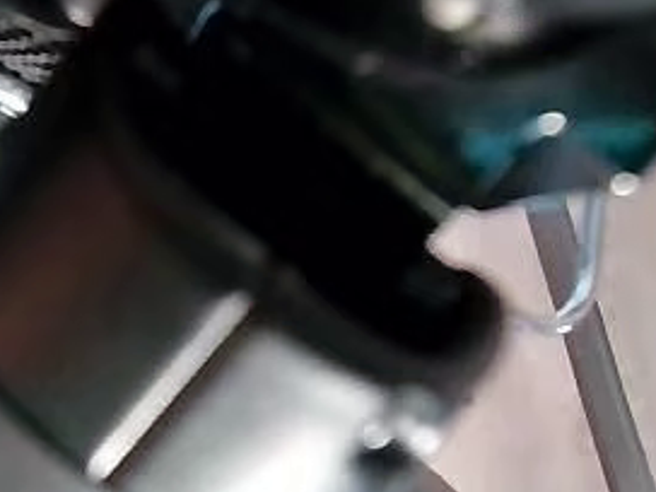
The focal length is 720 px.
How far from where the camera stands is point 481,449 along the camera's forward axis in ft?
4.061

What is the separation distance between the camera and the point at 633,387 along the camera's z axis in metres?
1.112

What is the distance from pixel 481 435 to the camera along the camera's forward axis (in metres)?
1.238

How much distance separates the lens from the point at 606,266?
1136mm
